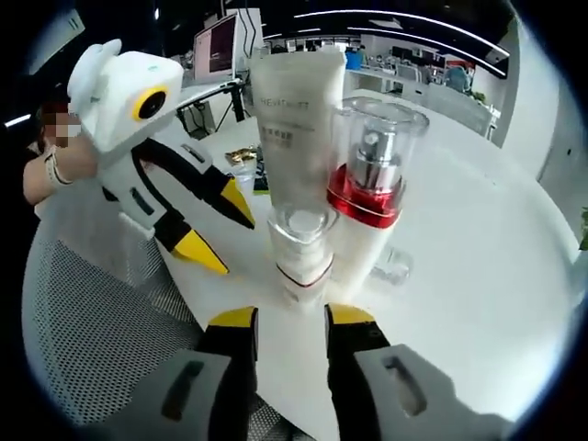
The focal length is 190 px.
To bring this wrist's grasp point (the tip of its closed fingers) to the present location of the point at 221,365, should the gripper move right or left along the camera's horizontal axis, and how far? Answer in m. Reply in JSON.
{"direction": "left", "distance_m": 0.035}

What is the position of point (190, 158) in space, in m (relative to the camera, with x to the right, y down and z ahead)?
(-0.086, -0.052, 0.141)

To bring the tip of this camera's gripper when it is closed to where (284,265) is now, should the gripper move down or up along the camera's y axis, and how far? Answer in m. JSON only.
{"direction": "up", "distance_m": 0.030}

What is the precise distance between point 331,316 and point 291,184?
2.99 inches

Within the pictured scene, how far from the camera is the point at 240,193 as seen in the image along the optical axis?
0.558 feet

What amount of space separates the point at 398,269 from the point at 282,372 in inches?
6.02

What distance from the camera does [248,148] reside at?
388 mm

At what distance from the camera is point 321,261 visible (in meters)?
0.096

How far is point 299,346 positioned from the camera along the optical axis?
14.5 cm

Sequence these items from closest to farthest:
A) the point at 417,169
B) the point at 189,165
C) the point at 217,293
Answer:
1. the point at 189,165
2. the point at 217,293
3. the point at 417,169

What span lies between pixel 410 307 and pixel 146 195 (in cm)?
25.4

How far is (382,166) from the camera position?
0.071 metres

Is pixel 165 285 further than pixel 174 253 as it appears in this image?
Yes

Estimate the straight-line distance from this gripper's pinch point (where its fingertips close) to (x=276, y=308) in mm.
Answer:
59

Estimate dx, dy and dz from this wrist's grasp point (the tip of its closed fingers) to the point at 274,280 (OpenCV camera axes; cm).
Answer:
(-3.0, 0.8, 6.4)

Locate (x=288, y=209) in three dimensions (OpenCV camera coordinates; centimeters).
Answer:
(-0.2, -0.5, 9.4)

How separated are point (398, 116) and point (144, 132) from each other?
0.160m

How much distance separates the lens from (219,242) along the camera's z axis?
22.9 centimetres

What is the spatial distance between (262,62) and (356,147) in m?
0.068

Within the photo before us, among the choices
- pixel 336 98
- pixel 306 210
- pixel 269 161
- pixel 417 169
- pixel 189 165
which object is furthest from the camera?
pixel 417 169

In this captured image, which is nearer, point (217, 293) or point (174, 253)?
point (174, 253)

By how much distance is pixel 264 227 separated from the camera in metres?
0.240

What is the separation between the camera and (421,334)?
5.27 inches

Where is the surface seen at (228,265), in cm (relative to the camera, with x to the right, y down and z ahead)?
(-7.3, 5.1, 20.7)

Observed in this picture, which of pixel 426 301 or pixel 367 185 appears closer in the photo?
pixel 367 185

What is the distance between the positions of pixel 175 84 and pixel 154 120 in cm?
3.2

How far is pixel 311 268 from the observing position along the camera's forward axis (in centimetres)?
9.8
